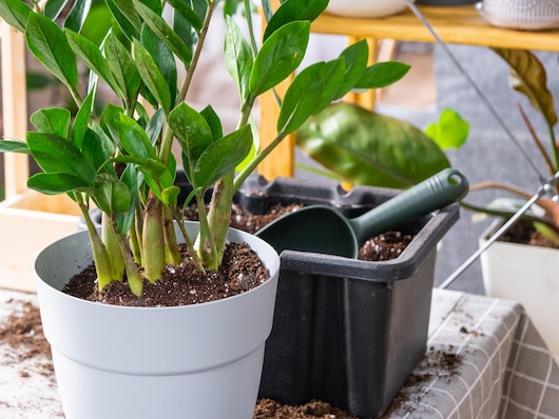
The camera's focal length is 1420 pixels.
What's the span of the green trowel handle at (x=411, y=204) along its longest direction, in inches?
5.1 inches.
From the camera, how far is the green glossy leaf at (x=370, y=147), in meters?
1.794 meters.
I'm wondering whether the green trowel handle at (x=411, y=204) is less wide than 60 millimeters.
Yes.
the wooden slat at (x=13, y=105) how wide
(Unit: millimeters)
29 millimeters.
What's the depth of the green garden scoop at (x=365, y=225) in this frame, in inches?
58.2 inches.
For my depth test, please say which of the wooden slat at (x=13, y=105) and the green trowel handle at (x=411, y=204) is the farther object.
The wooden slat.
